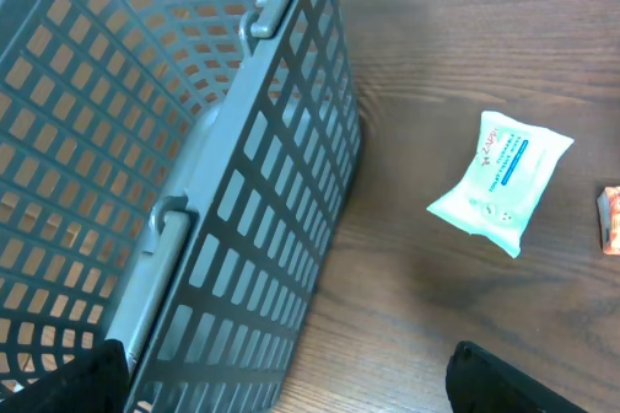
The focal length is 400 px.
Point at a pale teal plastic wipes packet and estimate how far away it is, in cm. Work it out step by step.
Location: (490, 203)
Endpoints: (471, 234), (530, 125)
Span in pixels = sqrt((530 - 471)^2 + (234 - 125)^2) = 124 px
Real span ≈ 12.2 cm
Depth = focal length * real span / span in pixels = 400 * 12.2 / 124 = 39.4 cm
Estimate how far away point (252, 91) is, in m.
0.170
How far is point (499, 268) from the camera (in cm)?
36.4
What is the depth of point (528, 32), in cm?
44.1
